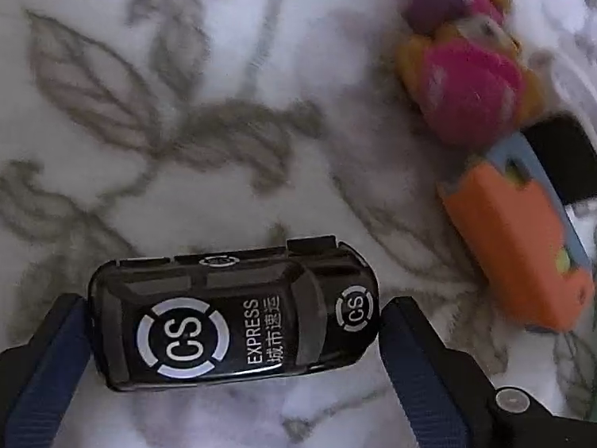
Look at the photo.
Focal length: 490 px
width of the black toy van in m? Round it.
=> 0.03 metres, roughly.
